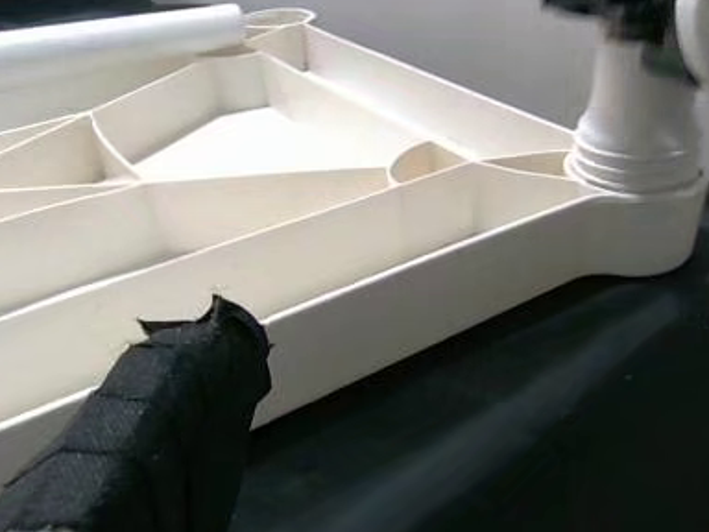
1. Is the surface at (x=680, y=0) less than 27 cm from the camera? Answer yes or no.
Yes.
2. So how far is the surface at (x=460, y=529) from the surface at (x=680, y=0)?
Approx. 0.178 m.
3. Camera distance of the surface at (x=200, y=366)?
Approx. 0.088 m.
